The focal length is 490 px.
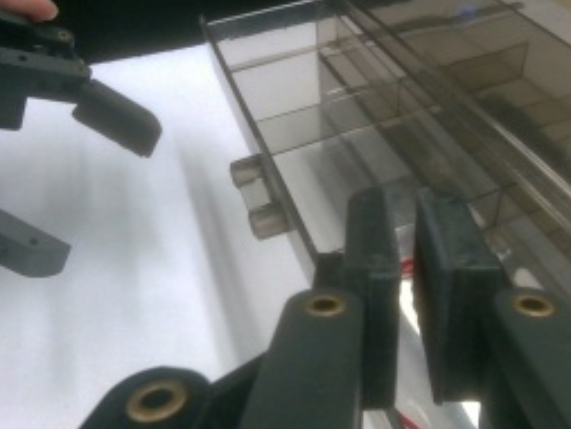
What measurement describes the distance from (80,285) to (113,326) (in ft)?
0.111

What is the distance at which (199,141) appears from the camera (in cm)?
33.1

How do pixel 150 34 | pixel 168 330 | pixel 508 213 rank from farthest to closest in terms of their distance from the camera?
pixel 150 34, pixel 168 330, pixel 508 213

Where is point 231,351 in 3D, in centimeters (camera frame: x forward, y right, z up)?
(22.4, -2.3, -6.0)

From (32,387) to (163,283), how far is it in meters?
0.066

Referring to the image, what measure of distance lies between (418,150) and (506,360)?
0.143 meters

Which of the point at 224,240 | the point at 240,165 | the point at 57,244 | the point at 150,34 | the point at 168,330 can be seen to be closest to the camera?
the point at 240,165

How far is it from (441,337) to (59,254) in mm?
165

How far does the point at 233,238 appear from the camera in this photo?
10.62 inches

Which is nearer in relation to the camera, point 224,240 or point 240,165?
point 240,165

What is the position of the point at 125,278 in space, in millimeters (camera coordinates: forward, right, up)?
(260, -78, -32)

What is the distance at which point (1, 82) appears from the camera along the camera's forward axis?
9.32 inches

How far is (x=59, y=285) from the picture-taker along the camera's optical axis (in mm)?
262

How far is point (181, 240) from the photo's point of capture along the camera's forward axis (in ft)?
0.894

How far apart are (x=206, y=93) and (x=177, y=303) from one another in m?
0.182

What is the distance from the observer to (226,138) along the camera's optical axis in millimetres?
329

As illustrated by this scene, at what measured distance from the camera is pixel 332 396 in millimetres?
53

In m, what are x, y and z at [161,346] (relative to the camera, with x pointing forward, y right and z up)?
(0.230, -0.054, -0.058)

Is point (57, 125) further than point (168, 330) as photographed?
Yes

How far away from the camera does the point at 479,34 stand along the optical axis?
239 mm

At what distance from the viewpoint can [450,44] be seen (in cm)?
24.6

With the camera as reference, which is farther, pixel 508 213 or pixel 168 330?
pixel 168 330

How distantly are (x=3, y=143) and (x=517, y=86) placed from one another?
0.323 m
